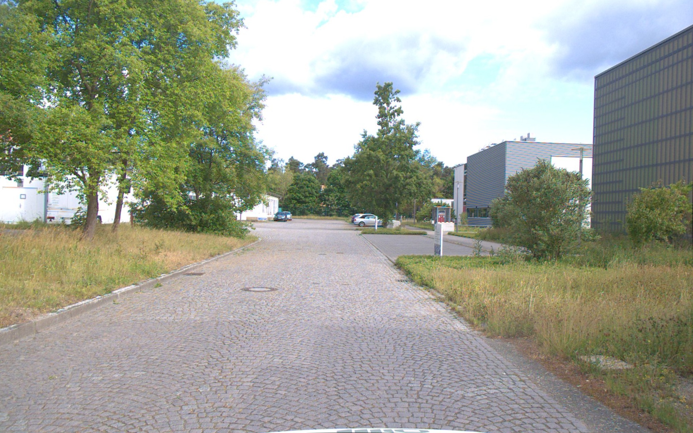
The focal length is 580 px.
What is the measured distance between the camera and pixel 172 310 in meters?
9.42

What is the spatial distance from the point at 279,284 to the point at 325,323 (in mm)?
5135

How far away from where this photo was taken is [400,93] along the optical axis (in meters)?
57.4

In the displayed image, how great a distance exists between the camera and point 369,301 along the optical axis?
10.8 m

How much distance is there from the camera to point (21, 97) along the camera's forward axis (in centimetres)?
1517

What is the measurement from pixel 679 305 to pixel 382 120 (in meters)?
51.5

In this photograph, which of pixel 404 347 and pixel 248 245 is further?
pixel 248 245

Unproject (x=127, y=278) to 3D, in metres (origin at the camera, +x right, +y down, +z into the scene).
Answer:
(-4.59, 1.27, 11.91)

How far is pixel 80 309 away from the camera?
8.89 metres

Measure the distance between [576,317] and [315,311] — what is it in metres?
4.16

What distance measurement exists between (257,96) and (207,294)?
1942 cm

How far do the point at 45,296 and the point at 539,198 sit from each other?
13.7m

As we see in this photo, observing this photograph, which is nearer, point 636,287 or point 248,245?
point 636,287

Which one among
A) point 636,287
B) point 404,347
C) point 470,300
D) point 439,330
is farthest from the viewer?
point 636,287

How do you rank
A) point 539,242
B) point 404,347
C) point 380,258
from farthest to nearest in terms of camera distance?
point 380,258 → point 539,242 → point 404,347

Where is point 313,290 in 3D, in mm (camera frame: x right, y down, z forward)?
(-827, 1554, 12296)

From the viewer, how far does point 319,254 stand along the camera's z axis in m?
23.5

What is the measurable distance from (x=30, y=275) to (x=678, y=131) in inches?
1140

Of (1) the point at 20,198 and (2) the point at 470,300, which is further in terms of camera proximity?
(1) the point at 20,198

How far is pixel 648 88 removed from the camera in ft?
104

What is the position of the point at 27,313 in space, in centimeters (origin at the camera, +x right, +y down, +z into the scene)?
(-428, 127, 768)

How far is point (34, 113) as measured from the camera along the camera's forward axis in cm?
1677

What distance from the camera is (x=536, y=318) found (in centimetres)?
728
